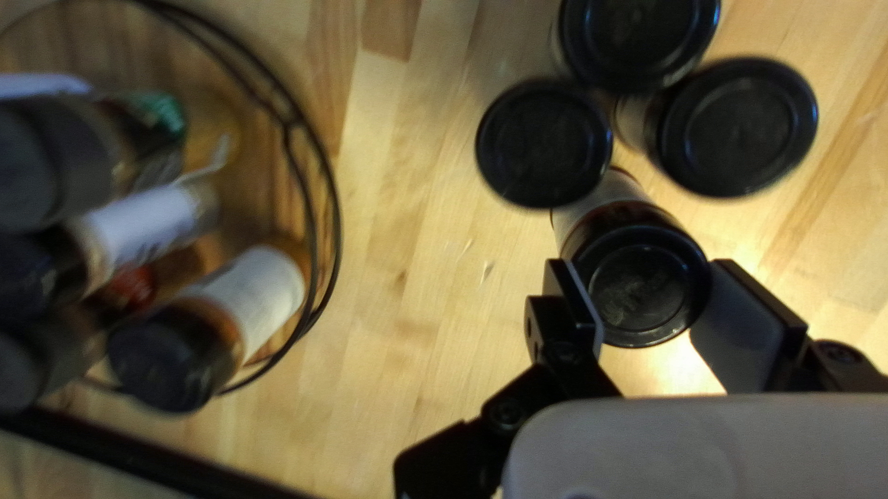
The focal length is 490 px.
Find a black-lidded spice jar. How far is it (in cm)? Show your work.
Pixel: (630, 44)
Edges: (552, 47), (707, 47)
Size in pixels = 707 - 552 = 155 px
Physical size ≈ 4.4 cm
Depth = focal length * physical size / size in pixels = 490 * 4.4 / 155 = 13.9 cm
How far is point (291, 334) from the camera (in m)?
0.30
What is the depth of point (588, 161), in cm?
15.6
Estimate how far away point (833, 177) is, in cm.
24.2
